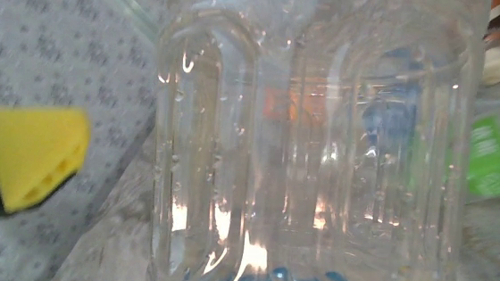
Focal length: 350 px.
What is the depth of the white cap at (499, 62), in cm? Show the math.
True size ~ 3.3 cm
Endpoints: (499, 46), (499, 82)
Size in the image = 82 - 46 = 36 px
Depth = focal length * true size / size in the image = 350 * 3.3 / 36 = 32.1 cm
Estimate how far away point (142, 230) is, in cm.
54.4
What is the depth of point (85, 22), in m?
0.69
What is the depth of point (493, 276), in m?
0.25
